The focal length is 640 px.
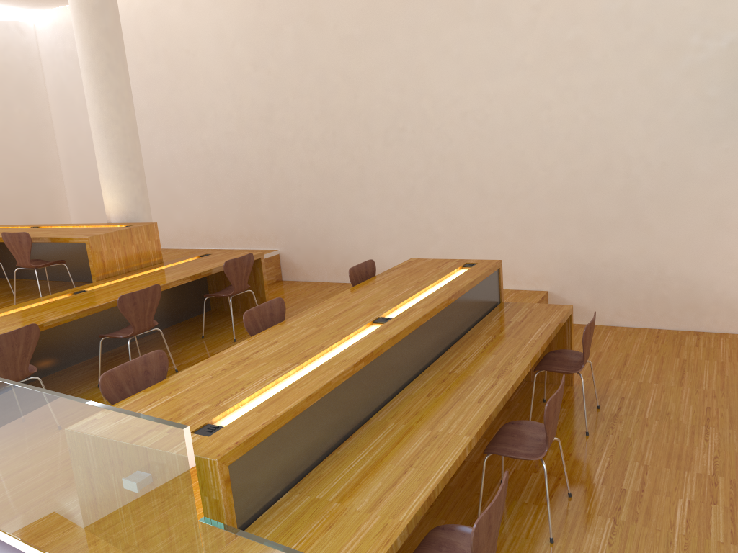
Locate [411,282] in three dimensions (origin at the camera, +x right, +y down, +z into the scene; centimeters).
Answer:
(29, 4, 435)

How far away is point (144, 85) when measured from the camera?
7.99m

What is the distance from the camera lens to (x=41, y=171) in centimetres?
884

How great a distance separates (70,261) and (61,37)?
368 cm

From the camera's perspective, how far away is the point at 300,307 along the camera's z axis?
20.8 ft

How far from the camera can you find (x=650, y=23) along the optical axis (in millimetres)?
5229

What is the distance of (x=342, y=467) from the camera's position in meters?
2.62

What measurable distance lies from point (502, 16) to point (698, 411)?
373 cm

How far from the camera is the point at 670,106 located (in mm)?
5299

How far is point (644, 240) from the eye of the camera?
5635 millimetres

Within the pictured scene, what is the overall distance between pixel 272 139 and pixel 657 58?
4.02 meters

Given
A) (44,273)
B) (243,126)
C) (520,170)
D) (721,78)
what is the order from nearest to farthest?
(721,78), (520,170), (44,273), (243,126)

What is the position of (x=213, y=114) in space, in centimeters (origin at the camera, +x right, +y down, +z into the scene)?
(-184, -192, 759)

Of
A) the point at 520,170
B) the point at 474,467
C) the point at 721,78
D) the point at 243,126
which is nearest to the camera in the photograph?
the point at 474,467

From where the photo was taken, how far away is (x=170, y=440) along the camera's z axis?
2032 millimetres

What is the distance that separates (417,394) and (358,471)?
0.77 m

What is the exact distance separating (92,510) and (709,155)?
16.8ft

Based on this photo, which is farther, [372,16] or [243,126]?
[243,126]

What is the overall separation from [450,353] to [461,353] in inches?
2.7

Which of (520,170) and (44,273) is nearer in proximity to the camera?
(520,170)

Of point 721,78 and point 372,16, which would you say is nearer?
point 721,78

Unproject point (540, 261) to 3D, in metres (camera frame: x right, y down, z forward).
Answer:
(1.65, -0.14, 6.12)

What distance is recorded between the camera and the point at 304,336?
336 cm
